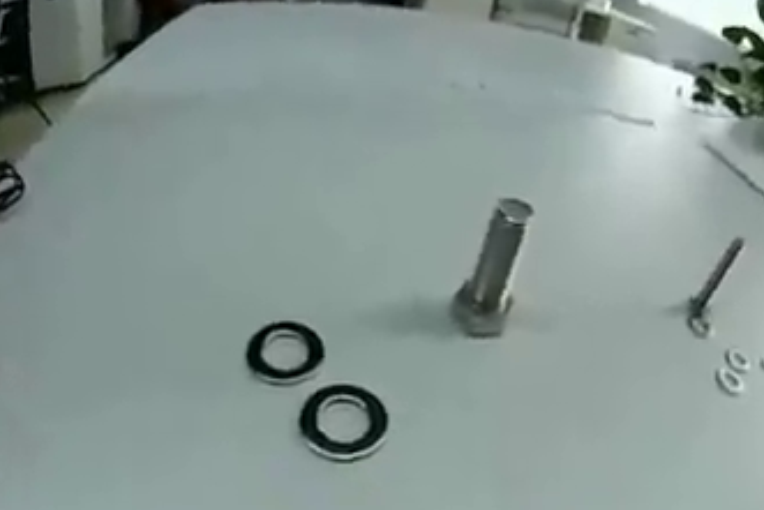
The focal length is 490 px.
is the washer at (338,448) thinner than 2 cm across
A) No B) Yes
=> A)
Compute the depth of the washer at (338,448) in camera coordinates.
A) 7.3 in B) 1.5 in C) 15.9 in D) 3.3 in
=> A)
